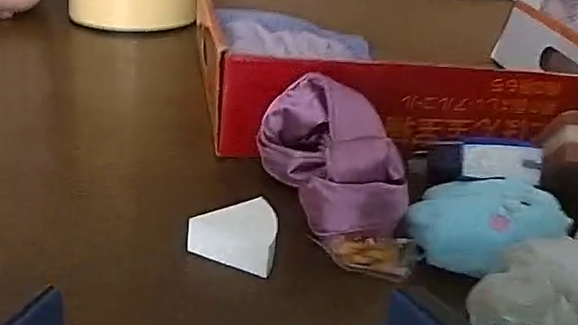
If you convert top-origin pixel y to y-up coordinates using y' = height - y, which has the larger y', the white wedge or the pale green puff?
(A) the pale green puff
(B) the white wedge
B
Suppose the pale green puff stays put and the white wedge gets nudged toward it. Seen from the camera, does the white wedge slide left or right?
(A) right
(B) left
A
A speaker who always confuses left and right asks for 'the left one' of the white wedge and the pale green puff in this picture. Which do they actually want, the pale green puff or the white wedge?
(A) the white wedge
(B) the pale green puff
B
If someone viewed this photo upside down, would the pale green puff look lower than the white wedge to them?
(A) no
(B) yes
A
